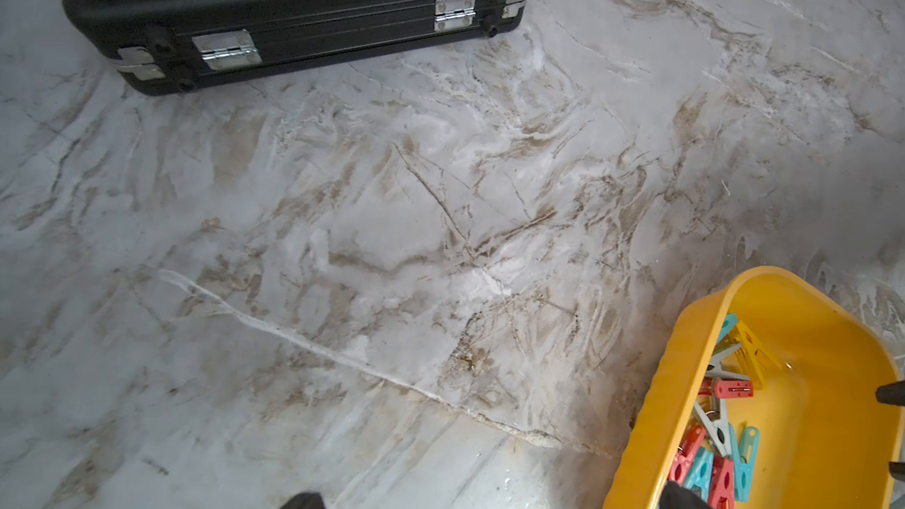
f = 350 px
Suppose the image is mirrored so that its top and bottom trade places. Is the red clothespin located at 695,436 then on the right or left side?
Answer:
right
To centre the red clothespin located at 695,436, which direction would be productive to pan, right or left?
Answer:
right
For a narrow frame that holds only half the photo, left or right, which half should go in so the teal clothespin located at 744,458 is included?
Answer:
right
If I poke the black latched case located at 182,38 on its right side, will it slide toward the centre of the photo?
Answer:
no
